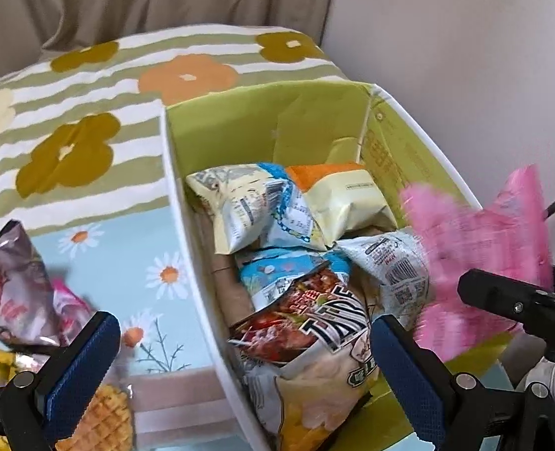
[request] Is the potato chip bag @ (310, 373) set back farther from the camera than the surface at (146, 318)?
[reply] No
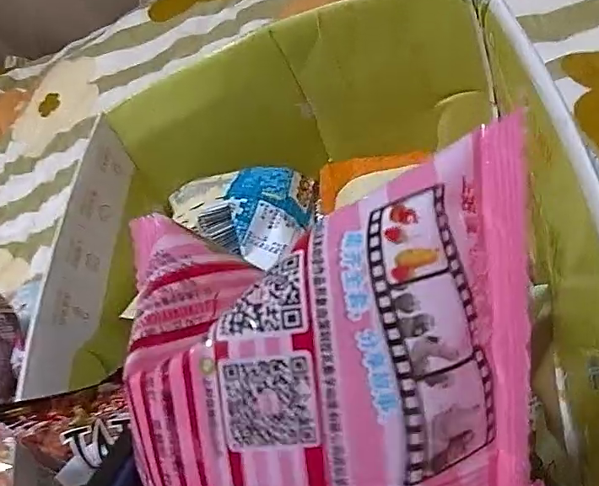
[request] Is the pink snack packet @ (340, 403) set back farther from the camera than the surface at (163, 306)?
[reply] No
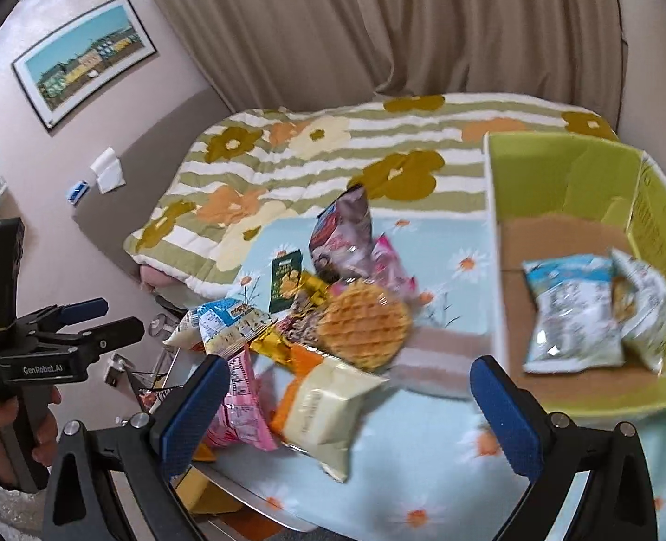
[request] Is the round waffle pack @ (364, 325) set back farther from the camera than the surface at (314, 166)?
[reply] No
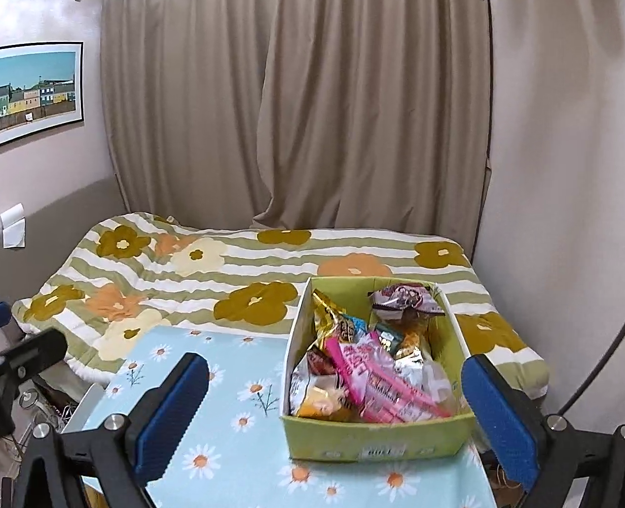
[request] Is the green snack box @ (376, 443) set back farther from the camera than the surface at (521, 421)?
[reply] Yes
